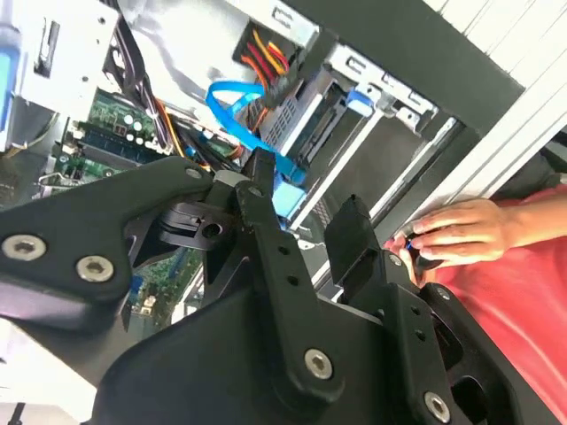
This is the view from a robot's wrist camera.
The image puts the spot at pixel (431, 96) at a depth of 20.4 cm.
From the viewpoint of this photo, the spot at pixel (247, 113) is 32.7 cm away.
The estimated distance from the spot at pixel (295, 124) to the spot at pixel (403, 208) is 9.9 cm.
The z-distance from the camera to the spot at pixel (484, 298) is 73.2 cm.
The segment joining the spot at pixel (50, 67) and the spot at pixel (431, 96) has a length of 20.4 cm.
